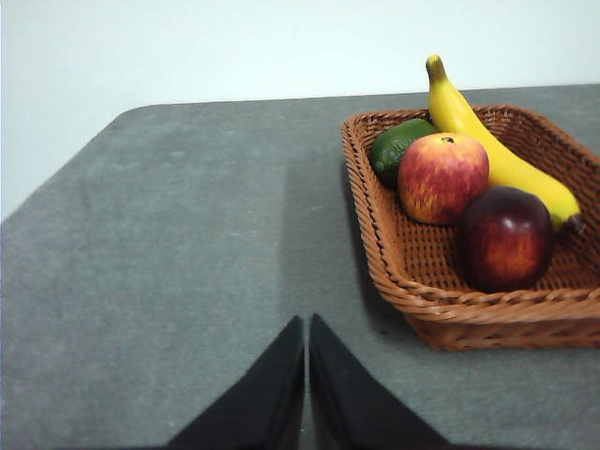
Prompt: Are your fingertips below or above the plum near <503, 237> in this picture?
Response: below

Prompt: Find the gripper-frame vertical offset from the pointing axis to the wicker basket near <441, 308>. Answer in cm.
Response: down: 4cm

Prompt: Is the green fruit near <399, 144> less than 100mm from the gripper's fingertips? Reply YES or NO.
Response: NO

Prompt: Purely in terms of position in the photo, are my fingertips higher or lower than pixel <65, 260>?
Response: lower

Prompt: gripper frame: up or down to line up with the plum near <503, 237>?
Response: down

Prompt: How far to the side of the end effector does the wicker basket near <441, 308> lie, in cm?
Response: right: 7cm

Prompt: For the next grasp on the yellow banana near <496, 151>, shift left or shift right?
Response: right

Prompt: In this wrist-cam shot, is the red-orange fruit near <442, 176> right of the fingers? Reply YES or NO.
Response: YES

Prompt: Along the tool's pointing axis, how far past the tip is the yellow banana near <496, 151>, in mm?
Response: roughly 265mm

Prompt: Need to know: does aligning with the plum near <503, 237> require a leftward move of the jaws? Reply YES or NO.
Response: NO

